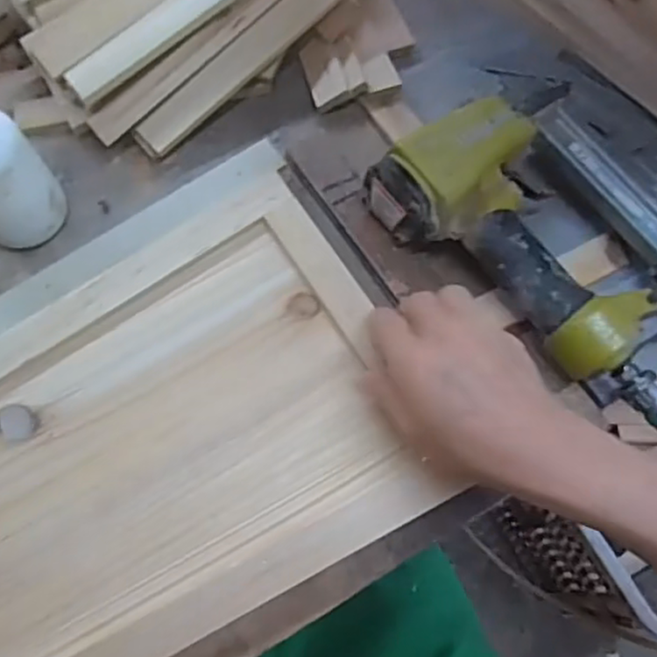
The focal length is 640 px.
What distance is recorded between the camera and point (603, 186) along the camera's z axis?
463mm

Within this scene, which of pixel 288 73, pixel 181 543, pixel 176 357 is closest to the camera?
pixel 181 543

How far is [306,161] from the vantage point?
0.482 metres

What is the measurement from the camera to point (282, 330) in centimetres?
44.1

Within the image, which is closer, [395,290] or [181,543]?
[181,543]

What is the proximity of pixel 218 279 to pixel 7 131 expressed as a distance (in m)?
0.164

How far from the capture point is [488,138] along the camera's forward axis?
42.9cm

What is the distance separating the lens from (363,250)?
1.498 ft

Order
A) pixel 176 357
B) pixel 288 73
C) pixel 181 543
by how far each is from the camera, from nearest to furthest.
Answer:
pixel 181 543 < pixel 176 357 < pixel 288 73

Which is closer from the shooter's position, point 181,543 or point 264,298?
point 181,543

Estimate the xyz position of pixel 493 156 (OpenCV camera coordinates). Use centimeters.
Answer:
(10.4, -11.0, 43.3)

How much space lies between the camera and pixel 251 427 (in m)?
0.415

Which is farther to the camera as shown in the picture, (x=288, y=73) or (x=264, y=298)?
(x=288, y=73)

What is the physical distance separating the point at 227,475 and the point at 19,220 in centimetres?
22.2

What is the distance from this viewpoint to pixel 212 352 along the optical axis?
43.1 cm

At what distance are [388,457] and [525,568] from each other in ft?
2.418

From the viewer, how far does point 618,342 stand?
1.322 feet

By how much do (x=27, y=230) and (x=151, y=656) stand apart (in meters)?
0.289

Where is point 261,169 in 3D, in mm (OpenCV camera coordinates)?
(-53, -115, 472)

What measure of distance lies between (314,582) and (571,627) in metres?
0.798

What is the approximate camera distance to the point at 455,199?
42.1 centimetres

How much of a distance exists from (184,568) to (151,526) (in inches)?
1.28

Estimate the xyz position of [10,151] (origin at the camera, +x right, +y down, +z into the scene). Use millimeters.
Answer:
(-205, -111, 394)
